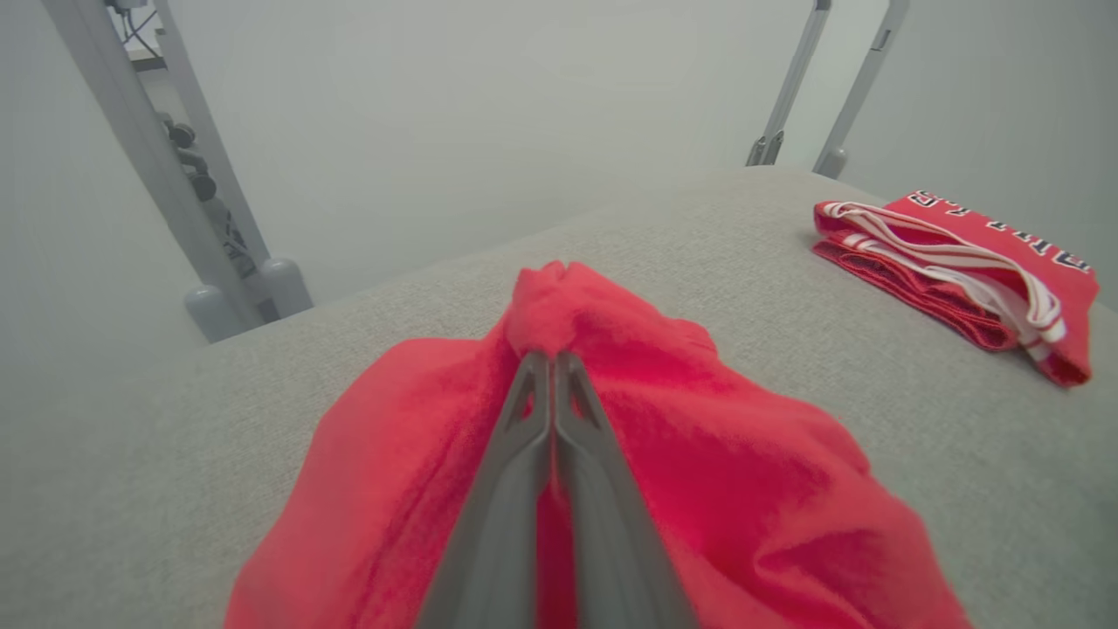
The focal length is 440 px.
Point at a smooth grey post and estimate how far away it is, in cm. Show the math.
Position in the image: (161, 177)
Opposite edges: (136, 170), (174, 150)
Span in pixels = √((174 − 136)² + (170 − 150)²) = 43 px
Actual span ≈ 3.4 cm
Depth = focal length × actual span / span in pixels = 440 × 3.4 / 43 = 34.8 cm
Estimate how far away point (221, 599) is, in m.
0.138
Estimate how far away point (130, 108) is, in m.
0.334
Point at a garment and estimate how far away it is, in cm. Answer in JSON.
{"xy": [976, 272], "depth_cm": 27.4}
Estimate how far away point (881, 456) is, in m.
0.193
